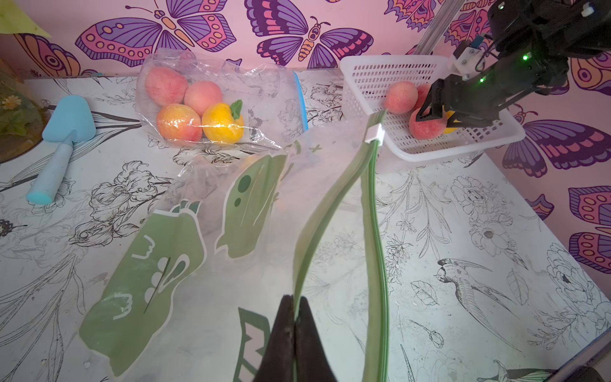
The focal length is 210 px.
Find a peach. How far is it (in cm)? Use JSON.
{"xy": [179, 121], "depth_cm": 34.7}
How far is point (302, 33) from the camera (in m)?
0.542
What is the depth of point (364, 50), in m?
0.643
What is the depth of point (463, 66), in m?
0.419
